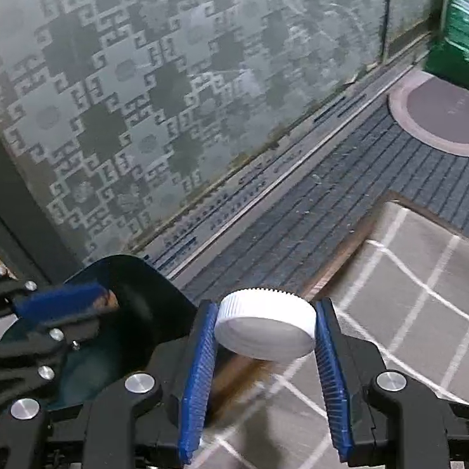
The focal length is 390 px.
Q1. How wide does the hand have to open to take the white lid located at <267, 324>?
A: 1.7 in
B: 1.1 in
A1. B

Q2. distance the green bag located at <468, 53> and the white lid located at <267, 324>
A: 49.7 in
B: 76.3 in
A2. A

Q3. What's the range from the camera to the green bag located at <468, 53>?
A: 41.4 in
B: 109.8 in
C: 67.4 in
D: 178.7 in
A3. A

Q4. Camera-to-white lid located at <267, 324> range?
A: 6.5 in
B: 4.1 in
A4. B

